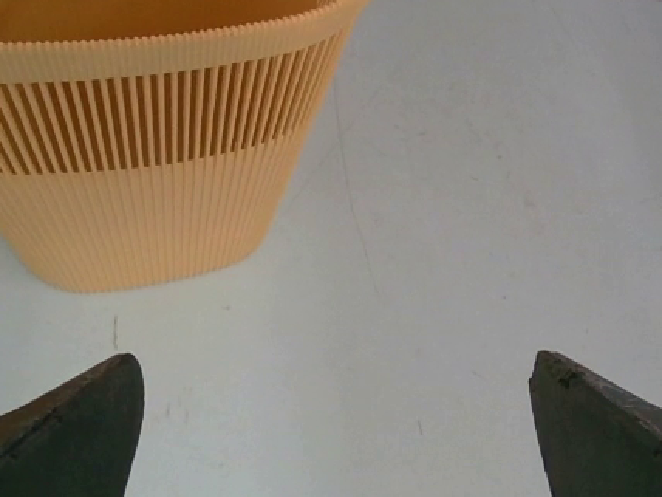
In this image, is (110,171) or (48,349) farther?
(48,349)

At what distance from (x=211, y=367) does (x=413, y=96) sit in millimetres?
319

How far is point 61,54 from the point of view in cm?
23.1

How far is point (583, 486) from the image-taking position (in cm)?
11.5

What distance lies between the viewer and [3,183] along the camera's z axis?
0.322m

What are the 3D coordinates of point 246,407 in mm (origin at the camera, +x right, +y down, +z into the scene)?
(-62, 118, 488)

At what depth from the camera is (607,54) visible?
0.707 meters

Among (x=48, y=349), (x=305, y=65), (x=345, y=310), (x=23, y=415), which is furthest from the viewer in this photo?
(x=345, y=310)

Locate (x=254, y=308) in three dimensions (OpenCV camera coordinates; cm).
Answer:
(-6.0, 4.8, 52.0)

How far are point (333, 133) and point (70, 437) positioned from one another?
1.677ft

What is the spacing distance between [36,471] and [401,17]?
641 mm

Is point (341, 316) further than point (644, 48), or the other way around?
point (644, 48)

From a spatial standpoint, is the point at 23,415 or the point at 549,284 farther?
the point at 549,284

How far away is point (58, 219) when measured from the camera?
0.364 m

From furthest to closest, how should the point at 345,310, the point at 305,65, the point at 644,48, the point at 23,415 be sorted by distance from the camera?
the point at 644,48 > the point at 345,310 > the point at 305,65 > the point at 23,415

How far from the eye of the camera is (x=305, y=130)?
0.372 meters

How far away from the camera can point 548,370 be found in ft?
0.456

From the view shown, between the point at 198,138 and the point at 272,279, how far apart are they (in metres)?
0.233

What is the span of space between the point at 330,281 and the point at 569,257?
22.4 cm

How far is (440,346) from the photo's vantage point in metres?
0.537

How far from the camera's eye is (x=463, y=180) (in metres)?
0.607

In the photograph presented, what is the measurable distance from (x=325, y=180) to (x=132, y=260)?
195 millimetres

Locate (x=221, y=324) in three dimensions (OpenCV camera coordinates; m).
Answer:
(-0.084, 0.059, 0.510)
